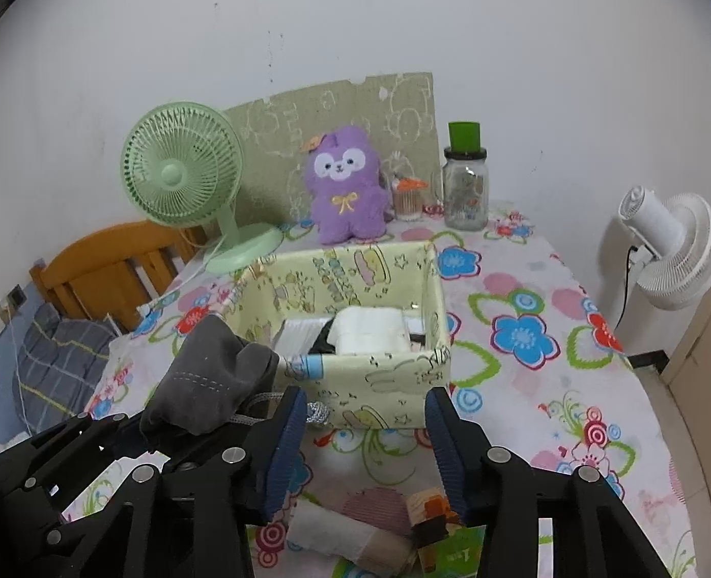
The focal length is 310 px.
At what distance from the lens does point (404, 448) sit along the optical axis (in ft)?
0.768

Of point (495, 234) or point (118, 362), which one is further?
point (495, 234)

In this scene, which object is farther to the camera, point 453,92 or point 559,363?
point 453,92

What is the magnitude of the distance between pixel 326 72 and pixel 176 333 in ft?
1.733

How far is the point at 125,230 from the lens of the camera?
66.5cm

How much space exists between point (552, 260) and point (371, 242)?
300 millimetres

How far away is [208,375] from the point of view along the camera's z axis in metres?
0.118

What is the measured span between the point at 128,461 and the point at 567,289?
0.588m

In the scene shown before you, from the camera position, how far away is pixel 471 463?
2.69 inches

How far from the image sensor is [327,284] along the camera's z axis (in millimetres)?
341

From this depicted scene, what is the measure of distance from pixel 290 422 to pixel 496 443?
0.203 m

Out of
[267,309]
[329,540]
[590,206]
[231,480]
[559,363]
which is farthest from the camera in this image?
[590,206]

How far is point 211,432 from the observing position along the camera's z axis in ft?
0.363

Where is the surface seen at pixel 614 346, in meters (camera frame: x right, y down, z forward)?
(0.294, 0.058, 0.262)

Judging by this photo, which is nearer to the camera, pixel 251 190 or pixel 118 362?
pixel 118 362

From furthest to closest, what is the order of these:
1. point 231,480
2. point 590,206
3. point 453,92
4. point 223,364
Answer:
point 590,206, point 453,92, point 223,364, point 231,480

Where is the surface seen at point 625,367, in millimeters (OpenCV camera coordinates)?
(290, 78, 236)

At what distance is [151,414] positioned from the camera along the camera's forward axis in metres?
0.102

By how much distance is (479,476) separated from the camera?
0.064 meters

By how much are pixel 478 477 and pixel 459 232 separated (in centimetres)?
49.8

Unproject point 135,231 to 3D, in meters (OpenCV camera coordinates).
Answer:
(-0.575, -0.163, 0.666)

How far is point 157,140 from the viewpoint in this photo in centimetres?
36.6

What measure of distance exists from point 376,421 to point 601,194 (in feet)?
2.416
